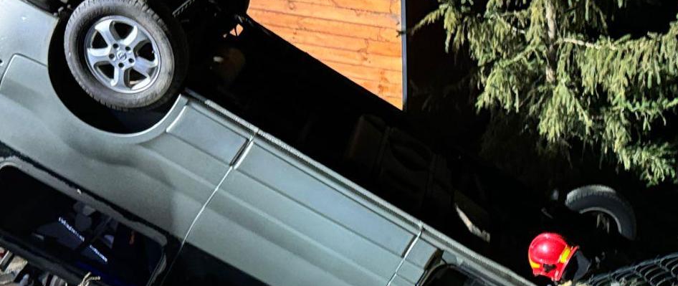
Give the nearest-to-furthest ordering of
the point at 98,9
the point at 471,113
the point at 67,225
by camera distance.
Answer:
the point at 98,9 → the point at 67,225 → the point at 471,113

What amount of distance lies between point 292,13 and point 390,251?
4.34 meters

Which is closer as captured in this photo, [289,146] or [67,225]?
[289,146]

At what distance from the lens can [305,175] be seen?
183 inches

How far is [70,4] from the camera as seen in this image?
491cm

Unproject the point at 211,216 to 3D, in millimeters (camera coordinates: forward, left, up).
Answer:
(4817, 623, -364)

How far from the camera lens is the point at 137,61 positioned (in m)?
4.60

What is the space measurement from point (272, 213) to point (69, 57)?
119 cm

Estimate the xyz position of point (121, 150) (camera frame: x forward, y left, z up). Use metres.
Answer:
(4.78, 1.05, -0.04)

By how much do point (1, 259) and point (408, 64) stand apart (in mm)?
3540

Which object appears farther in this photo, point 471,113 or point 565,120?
point 471,113

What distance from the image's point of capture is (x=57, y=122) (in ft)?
15.8

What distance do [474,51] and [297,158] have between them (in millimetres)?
2260

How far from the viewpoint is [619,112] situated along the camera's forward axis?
6.19 meters

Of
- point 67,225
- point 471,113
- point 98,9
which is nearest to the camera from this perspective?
point 98,9

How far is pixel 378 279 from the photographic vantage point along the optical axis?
4717mm

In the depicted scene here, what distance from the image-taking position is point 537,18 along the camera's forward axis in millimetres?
6194

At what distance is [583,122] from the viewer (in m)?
6.28

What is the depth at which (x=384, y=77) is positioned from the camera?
329 inches

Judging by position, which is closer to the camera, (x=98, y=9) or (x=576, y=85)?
(x=98, y=9)

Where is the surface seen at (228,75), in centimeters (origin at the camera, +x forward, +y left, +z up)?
(510, 57, 35)

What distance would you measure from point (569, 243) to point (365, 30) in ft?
12.2

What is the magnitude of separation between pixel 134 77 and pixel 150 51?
0.51ft
